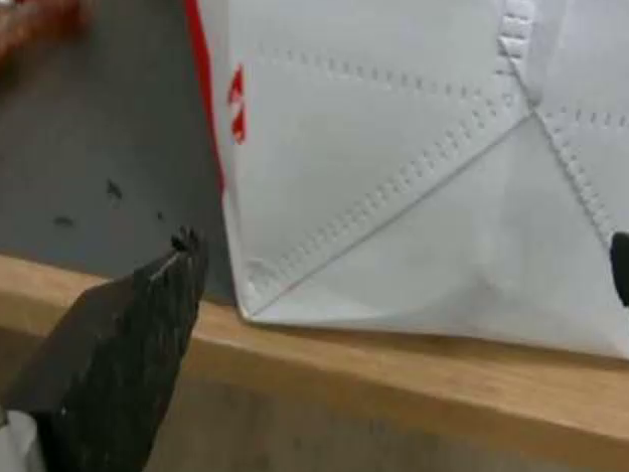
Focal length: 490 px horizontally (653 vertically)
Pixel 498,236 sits 184 mm from the camera.
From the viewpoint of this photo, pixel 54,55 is 361 mm away.
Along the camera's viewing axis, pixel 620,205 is 172 mm out.
